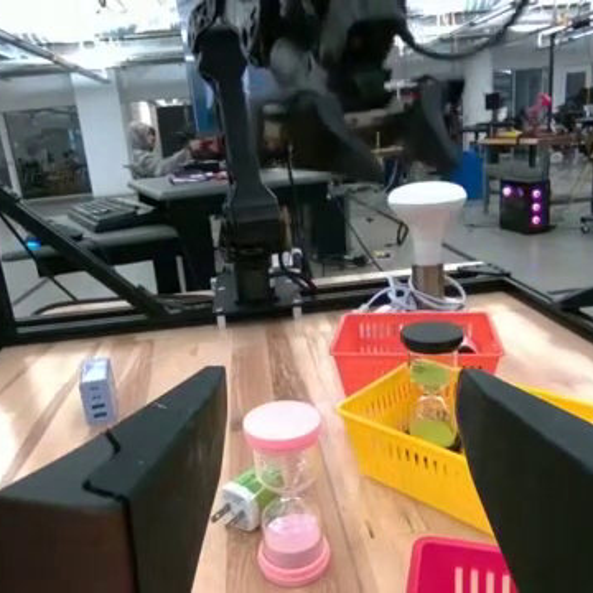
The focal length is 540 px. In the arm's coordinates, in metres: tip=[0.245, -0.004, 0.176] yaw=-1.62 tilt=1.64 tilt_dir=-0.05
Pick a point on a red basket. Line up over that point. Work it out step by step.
Red basket: pixel (366, 364)
Where the gripper would land: below the image
Offset right in the image ≈ 0.043 m
Offset up in the image ≈ 0.351 m
Image right, in the arm's axes = (cos(yaw), sin(yaw)) = (cos(-1.62), sin(-1.62)) = (-0.049, -0.999)
Image up, in the arm's axes = (-sin(yaw), cos(yaw)) = (0.999, -0.049)
Move = offset right × image right + offset up × image up = 0.043 × (-0.049, -0.999) + 0.351 × (0.999, -0.049) = (0.349, -0.060) m
Target = tip + move = (0.245, -0.004) + (0.349, -0.060) = (0.594, -0.064) m
Distance to move = √(0.349² + (-0.060)²) = 0.354 m
Lined up to begin with (within 0.02 m)? 0.354 ≥ 0.02, so no
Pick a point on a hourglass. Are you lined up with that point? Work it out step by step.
Hourglass: pixel (282, 422)
Where the gripper would land: below the image
Offset right in the image ≈ -0.025 m
Offset up in the image ≈ 0.168 m
Image right, in the arm's axes = (cos(yaw), sin(yaw)) = (cos(-1.62), sin(-1.62)) = (-0.049, -0.999)
Image up, in the arm's axes = (-sin(yaw), cos(yaw)) = (0.999, -0.049)
Move = offset right × image right + offset up × image up = -0.025 × (-0.049, -0.999) + 0.168 × (0.999, -0.049) = (0.169, 0.017) m
Target = tip + move = (0.245, -0.004) + (0.169, 0.017) = (0.414, 0.013) m
Distance to move = √(0.169² + 0.017²) = 0.170 m
Lined up (within 0.02 m)? 0.170 ≥ 0.02, so no
